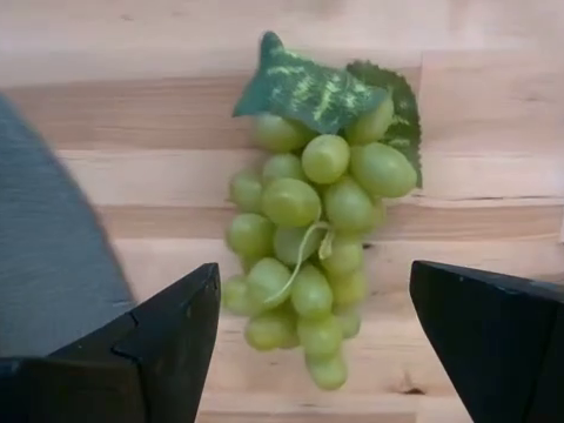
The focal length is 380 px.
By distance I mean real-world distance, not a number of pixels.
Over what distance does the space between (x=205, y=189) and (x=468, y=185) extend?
0.420ft

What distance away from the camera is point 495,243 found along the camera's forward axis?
190 mm

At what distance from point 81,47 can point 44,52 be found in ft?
0.058

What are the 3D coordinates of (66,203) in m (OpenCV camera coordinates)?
(-0.106, -0.004, 0.188)

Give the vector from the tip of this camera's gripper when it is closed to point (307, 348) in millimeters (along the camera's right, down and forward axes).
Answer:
(0, 37, 48)

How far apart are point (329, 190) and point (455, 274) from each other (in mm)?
60

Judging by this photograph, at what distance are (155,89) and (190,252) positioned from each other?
0.262 ft

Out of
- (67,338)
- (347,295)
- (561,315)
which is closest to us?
(561,315)

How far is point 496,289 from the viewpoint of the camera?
0.250ft

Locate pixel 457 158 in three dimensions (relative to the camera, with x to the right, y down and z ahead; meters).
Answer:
(0.084, -0.026, 0.182)

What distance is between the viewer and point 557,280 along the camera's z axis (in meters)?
0.192

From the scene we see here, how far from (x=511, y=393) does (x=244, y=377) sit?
0.166m

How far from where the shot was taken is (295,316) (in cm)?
16.2

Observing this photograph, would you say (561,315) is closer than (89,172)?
Yes

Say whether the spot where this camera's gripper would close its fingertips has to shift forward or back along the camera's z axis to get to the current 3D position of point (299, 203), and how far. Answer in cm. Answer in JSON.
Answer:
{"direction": "forward", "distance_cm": 2.7}

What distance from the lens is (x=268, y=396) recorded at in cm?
21.3

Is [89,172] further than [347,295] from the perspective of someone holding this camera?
Yes

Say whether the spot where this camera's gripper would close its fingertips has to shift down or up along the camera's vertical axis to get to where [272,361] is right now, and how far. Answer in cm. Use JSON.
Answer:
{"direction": "down", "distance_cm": 6.3}

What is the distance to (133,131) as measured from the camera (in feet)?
0.593

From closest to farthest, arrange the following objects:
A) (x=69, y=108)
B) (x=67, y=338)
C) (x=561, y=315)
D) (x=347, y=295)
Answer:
(x=561, y=315) → (x=347, y=295) → (x=69, y=108) → (x=67, y=338)

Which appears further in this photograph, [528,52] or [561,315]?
[528,52]

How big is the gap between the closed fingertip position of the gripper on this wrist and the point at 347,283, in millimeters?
50

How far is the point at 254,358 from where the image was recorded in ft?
0.683

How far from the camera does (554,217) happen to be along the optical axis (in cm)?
18.5

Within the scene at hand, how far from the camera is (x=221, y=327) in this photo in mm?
205

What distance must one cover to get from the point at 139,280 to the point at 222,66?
0.378 ft

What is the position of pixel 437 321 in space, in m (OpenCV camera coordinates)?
(0.038, 0.027, 0.092)
